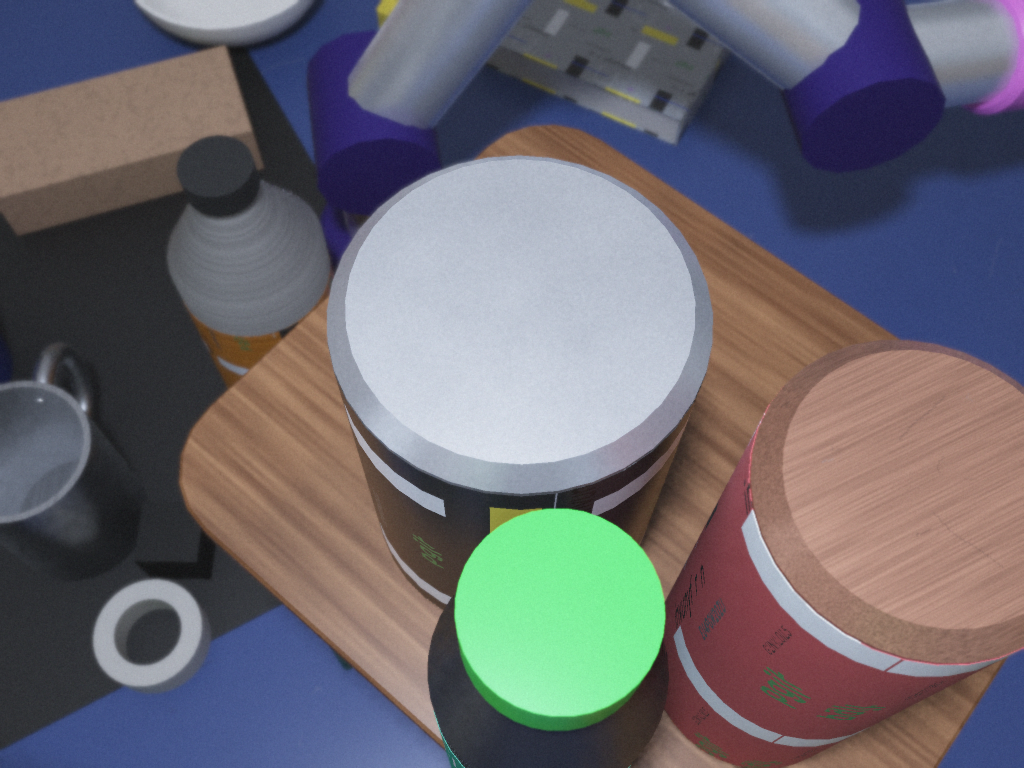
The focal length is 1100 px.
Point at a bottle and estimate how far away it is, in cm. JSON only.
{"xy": [551, 648], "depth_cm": 15.4}
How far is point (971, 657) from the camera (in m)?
0.16
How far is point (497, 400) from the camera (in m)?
0.20
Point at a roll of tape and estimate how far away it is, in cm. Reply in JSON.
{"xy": [129, 613], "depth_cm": 53.5}
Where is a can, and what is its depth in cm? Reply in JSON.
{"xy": [853, 555], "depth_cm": 16.1}
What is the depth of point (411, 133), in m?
0.50
